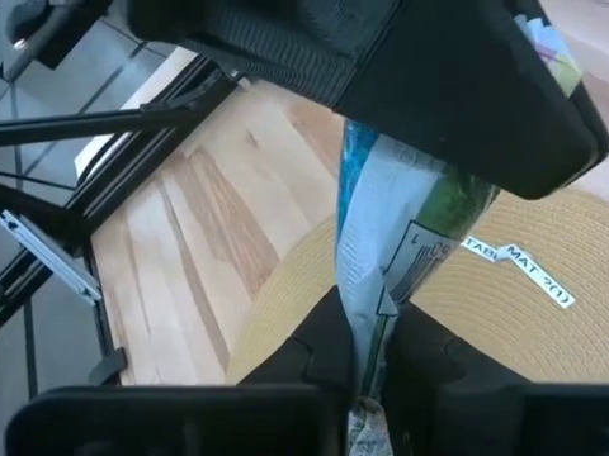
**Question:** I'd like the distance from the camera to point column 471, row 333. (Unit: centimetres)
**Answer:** 28.3 cm

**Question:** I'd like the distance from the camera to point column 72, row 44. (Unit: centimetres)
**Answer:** 83.2 cm

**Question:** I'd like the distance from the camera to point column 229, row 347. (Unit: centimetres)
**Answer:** 39.1 cm

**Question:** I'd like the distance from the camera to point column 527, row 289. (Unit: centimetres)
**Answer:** 27.3 cm

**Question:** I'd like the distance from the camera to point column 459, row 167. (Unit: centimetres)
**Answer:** 6.8 cm

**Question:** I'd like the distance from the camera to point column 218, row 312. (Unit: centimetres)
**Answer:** 41.3 cm

